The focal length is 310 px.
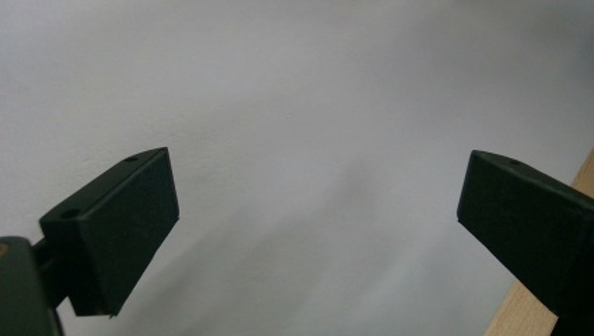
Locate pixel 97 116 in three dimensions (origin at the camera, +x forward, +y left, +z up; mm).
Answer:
(147, 98, 25)

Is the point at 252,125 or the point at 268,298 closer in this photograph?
the point at 268,298

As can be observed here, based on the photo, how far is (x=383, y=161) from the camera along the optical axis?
16.0 cm

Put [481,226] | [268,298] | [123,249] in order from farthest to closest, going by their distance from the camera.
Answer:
[268,298] > [481,226] > [123,249]

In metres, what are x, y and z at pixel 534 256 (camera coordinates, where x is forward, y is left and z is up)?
(0.071, -0.056, -0.021)

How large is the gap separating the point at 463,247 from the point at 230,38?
0.576 ft

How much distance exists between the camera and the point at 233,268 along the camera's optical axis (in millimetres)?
122

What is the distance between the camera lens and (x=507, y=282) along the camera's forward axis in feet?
0.449

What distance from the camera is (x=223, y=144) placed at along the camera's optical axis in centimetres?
15.0

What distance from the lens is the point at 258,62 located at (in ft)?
0.601

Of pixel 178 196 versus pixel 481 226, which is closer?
pixel 481 226

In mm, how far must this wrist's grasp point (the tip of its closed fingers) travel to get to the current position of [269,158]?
46

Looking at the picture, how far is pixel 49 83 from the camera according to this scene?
0.502 feet

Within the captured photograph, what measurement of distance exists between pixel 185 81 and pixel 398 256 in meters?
0.141

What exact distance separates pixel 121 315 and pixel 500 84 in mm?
252

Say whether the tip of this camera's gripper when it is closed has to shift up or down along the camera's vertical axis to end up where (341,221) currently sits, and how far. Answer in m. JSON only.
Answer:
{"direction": "down", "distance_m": 0.023}

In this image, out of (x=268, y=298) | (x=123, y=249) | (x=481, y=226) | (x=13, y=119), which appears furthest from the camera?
(x=13, y=119)

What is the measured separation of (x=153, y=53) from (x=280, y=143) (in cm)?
9.3

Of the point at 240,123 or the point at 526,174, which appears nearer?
the point at 526,174

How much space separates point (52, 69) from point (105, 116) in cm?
4.4

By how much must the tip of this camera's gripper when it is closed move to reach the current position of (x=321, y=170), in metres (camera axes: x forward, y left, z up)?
(0.040, -0.002, 0.001)

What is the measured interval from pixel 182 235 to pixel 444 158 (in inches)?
5.48

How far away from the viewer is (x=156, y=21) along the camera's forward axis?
0.188m

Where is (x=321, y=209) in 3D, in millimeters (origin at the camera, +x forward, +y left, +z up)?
(141, -11, -19)

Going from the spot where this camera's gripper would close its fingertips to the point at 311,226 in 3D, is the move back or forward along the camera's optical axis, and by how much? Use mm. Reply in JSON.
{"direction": "forward", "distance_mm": 24}

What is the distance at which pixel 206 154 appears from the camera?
14.6cm

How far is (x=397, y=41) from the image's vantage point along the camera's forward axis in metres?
0.215
